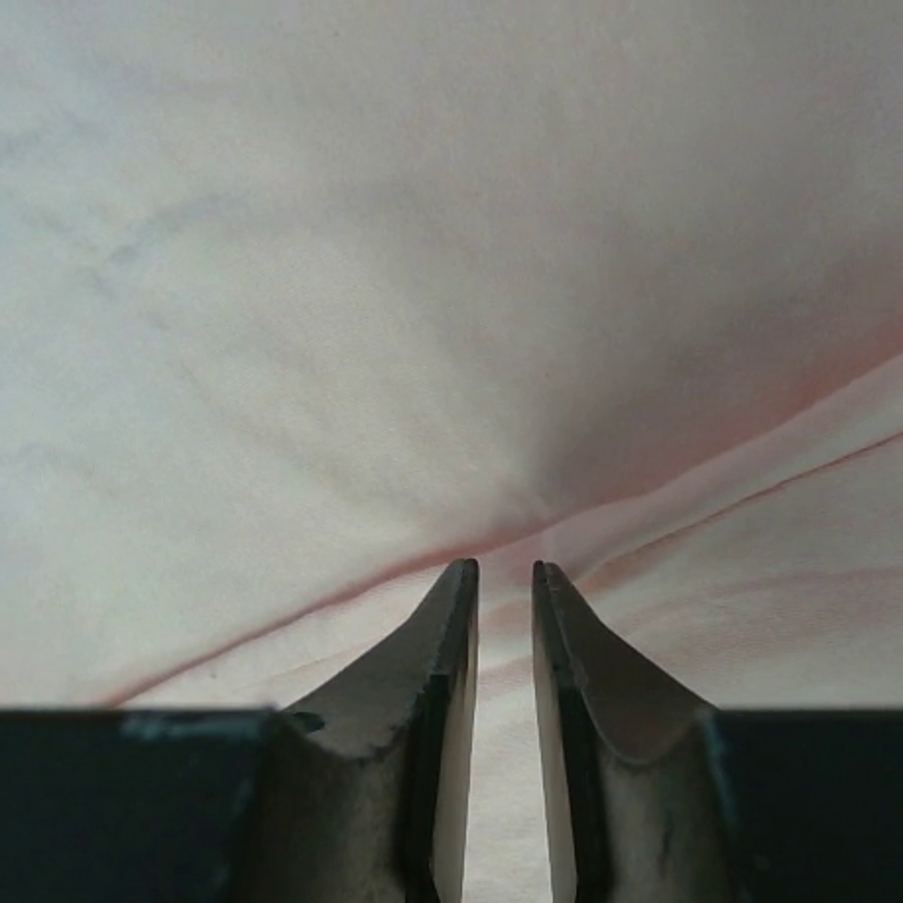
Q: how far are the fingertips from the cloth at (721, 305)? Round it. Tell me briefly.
Looks like 6 cm.
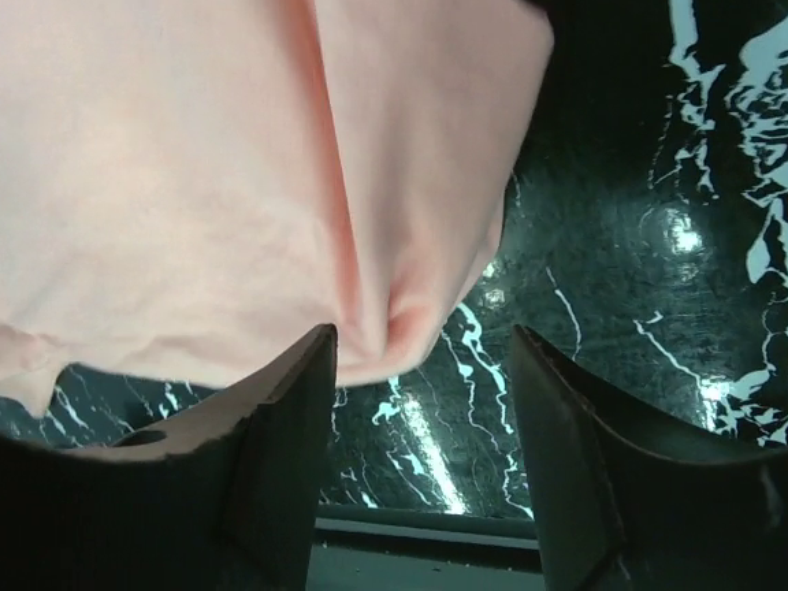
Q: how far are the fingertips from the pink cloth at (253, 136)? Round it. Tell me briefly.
Looks like 12 cm.
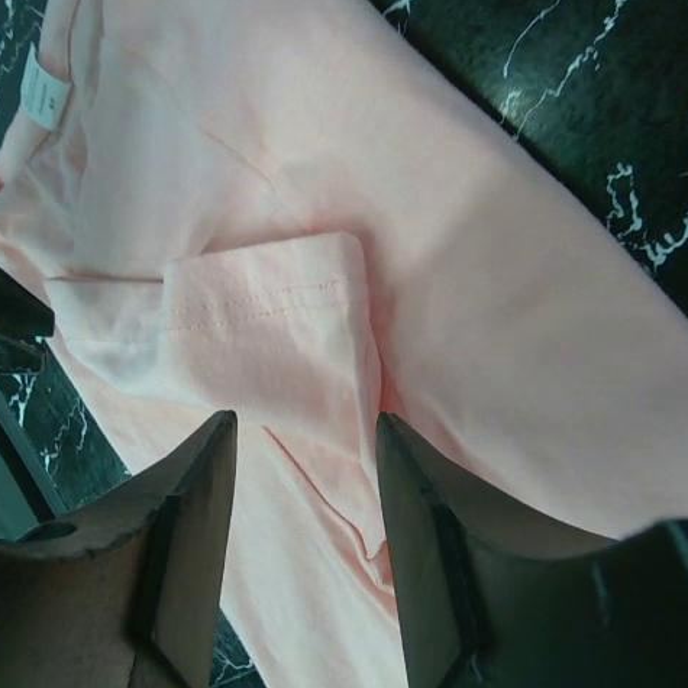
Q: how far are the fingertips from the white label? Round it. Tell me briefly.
Looks like 21 cm.
